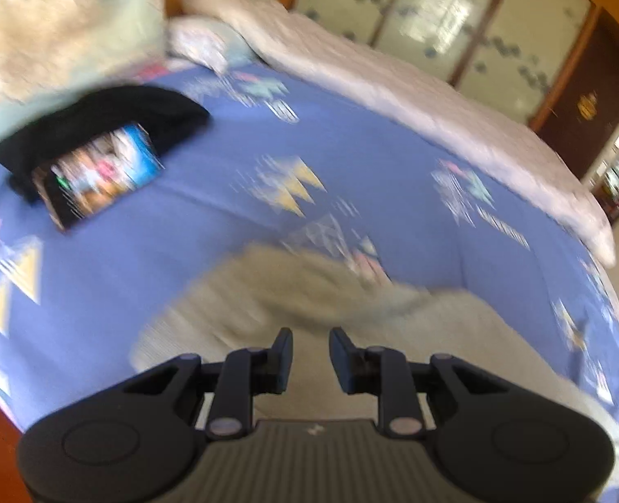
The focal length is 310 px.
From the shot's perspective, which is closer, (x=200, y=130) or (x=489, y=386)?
(x=489, y=386)

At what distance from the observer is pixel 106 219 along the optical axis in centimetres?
27.1

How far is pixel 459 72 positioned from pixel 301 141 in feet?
6.274

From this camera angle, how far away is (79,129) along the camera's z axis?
0.265 meters

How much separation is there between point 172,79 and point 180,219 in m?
0.477

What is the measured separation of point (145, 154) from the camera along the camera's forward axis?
1.077ft

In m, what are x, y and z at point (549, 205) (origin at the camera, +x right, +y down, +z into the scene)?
(0.779, -0.159, 0.763)

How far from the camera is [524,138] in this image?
109.0 cm

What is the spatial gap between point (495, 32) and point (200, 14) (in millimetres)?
1893

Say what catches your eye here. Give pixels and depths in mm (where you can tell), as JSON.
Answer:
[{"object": "soft grey knit pants", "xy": [299, 310]}, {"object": "blue patterned bedsheet", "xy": [209, 237], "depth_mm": 302}]

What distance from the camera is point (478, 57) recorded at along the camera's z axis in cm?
156.6

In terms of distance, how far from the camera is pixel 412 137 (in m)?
0.757

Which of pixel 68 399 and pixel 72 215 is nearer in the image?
pixel 68 399

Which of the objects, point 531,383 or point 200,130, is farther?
point 200,130

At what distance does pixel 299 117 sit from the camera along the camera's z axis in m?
0.586

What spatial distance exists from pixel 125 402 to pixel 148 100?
0.441 metres

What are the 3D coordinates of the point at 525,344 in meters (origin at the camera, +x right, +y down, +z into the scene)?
(0.254, 0.107, 0.281)

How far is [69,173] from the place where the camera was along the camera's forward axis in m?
0.240
